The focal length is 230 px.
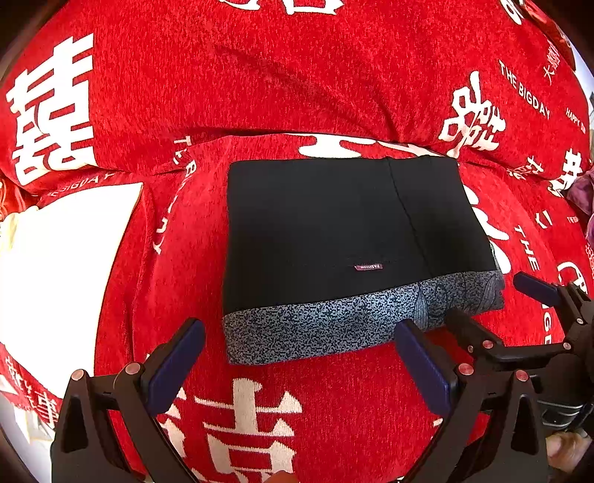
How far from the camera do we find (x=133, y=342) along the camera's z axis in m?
0.198

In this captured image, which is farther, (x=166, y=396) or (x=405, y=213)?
(x=405, y=213)

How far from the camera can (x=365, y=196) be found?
0.206 metres

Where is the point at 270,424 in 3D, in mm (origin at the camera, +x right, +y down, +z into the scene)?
(-25, 152, 160)

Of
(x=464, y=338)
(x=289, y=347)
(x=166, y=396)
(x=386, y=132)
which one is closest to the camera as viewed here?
(x=166, y=396)

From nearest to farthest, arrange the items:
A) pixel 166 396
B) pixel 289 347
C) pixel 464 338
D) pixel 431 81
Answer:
1. pixel 166 396
2. pixel 464 338
3. pixel 289 347
4. pixel 431 81

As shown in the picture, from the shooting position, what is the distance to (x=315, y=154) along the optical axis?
1.121ft

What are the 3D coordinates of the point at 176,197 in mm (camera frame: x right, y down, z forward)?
(-191, -86, 315)

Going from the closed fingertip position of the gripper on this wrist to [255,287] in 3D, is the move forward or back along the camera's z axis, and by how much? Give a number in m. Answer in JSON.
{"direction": "forward", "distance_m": 0.032}

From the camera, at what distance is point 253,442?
152 mm

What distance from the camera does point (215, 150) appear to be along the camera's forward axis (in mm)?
329

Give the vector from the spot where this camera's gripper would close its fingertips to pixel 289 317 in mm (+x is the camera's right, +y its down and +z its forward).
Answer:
(-6, 8, 16)

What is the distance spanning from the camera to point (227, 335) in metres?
0.161

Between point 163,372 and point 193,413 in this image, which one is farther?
point 193,413

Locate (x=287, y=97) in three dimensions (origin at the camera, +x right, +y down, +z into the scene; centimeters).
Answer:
(-1.7, -23.3, 28.7)

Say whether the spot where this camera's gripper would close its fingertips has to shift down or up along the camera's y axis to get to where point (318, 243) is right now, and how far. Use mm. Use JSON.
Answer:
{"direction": "up", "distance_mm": 42}

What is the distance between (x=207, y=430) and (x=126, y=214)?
312mm

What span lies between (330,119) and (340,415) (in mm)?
394

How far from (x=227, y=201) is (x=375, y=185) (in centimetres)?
14.6

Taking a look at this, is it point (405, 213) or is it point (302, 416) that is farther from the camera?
point (405, 213)

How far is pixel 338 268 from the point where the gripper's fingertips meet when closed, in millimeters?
55

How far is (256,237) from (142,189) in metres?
0.271

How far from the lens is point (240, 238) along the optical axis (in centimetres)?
18.5

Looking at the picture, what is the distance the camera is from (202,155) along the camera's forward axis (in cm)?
33.4

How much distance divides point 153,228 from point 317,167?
24.4 centimetres

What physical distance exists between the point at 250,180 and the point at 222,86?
19.4 centimetres

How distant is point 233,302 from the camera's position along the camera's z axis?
163mm
